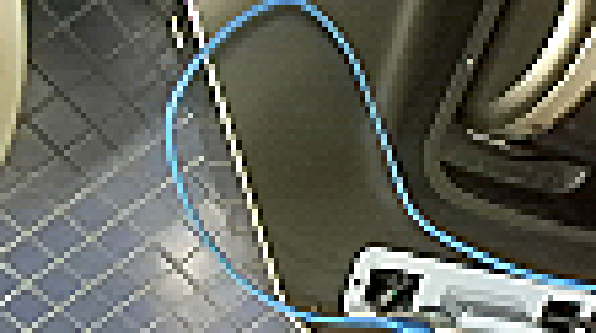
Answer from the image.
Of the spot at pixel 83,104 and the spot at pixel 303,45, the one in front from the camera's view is the spot at pixel 303,45.
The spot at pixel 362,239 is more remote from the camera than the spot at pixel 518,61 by seven centimetres.
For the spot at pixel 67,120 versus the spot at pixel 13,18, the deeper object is the spot at pixel 67,120.
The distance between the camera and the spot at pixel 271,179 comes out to thirty-one centimetres.
